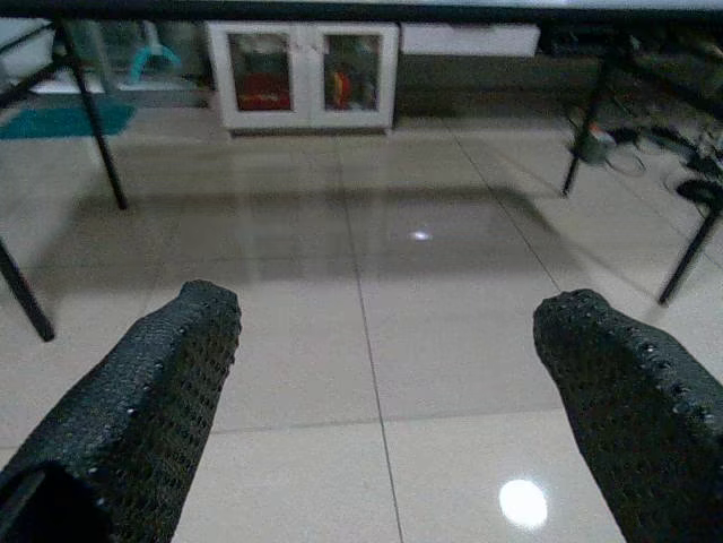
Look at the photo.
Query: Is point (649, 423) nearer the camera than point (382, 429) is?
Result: yes
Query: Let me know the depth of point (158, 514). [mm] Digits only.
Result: 65
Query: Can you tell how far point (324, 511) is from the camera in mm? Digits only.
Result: 782
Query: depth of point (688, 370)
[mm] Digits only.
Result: 67
